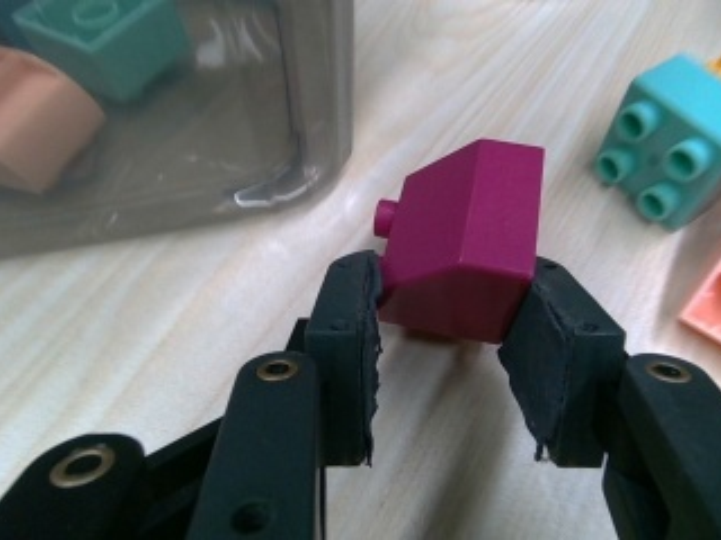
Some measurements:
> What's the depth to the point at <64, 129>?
14.7 cm
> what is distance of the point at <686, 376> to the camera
6.2 cm
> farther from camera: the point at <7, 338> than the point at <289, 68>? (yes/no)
No
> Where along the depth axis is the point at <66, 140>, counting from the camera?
14.8 cm
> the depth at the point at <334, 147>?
15.4 cm
